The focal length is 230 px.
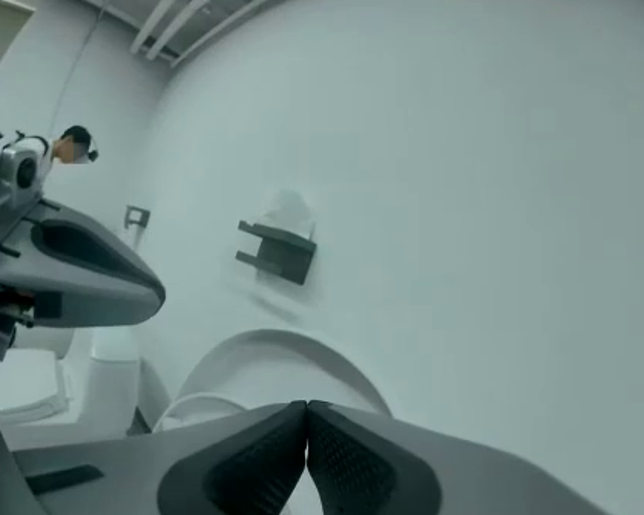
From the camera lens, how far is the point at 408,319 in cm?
39.6

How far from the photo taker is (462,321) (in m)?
0.352

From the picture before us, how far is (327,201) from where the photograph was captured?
0.540 m

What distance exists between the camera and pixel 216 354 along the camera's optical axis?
0.295 metres

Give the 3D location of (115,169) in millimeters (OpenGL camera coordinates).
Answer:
(-1876, 875, -1649)

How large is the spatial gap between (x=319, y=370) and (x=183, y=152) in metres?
1.277

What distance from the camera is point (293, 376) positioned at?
0.905ft

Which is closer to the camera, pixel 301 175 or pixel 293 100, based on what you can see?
pixel 301 175

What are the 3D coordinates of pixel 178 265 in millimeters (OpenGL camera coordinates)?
(-563, -23, -819)

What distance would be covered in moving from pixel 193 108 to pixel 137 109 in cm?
133.3

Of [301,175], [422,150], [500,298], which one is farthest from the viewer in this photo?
[301,175]

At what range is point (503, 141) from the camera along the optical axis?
377 mm

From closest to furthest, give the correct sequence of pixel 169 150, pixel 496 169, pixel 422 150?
pixel 496 169 < pixel 422 150 < pixel 169 150

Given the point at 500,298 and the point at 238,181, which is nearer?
the point at 500,298

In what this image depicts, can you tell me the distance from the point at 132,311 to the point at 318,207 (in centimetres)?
47.9

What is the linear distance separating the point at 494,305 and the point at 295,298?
0.397 metres

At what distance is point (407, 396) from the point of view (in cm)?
36.0

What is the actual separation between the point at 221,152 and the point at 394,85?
2.165 feet

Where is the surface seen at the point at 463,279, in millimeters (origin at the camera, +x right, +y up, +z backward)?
(245, -34, -367)

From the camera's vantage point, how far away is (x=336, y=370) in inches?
10.07

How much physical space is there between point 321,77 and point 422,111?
1.267 ft

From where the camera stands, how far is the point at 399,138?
0.487 m

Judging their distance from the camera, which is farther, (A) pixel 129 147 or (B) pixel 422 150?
(A) pixel 129 147
